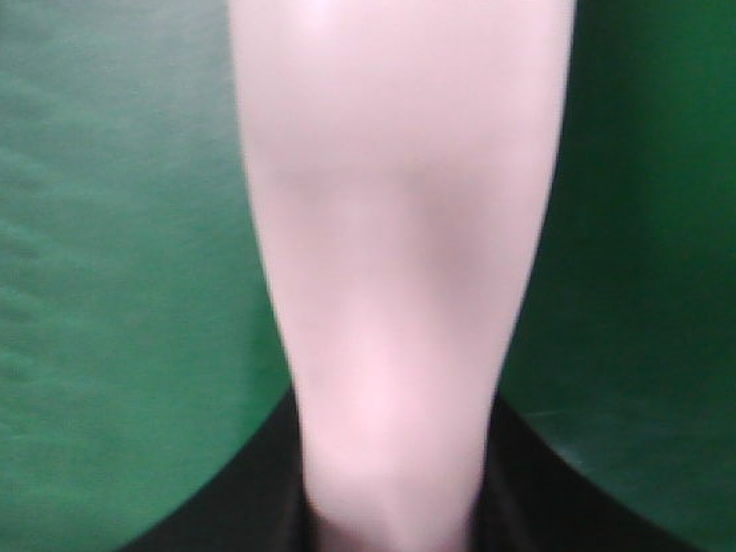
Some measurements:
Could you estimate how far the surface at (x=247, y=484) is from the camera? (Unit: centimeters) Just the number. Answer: 8.1
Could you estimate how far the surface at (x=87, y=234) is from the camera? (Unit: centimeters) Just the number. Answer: 19.2
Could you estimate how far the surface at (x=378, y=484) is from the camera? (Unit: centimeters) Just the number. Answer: 8.2
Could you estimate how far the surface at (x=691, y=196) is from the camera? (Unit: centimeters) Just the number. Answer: 17.9
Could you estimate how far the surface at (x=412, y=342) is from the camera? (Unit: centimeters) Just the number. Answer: 7.9
